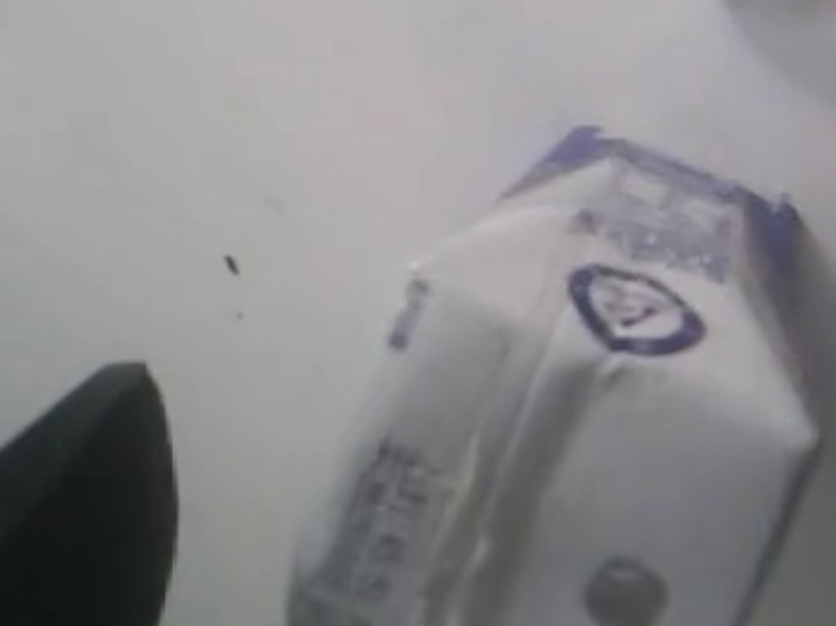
Query: left/right distance from the fingertips to the small white carton seen at (544,468)
(Unit: inches)
Result: Estimate: 0.2 inches right.
